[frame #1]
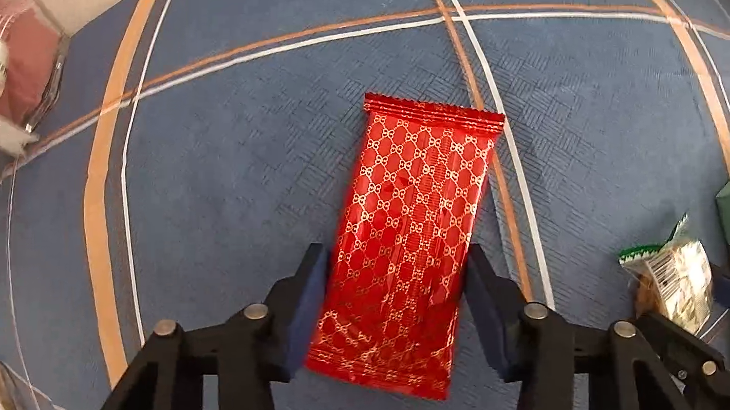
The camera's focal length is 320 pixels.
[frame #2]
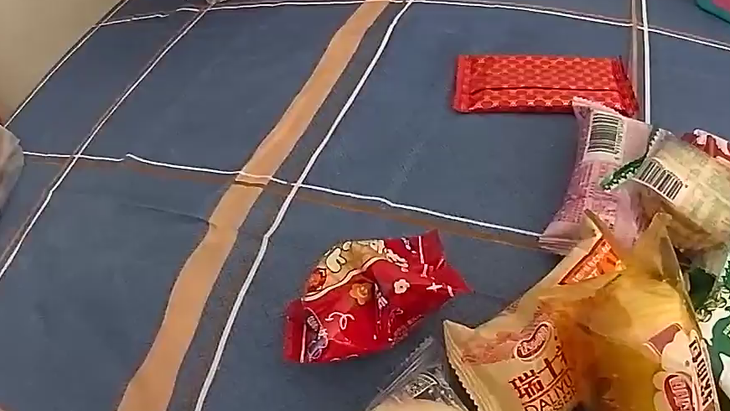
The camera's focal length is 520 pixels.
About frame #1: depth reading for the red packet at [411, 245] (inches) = 4.1
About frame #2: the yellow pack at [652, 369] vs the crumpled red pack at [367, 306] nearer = yellow pack
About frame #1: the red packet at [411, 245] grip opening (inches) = 1.8
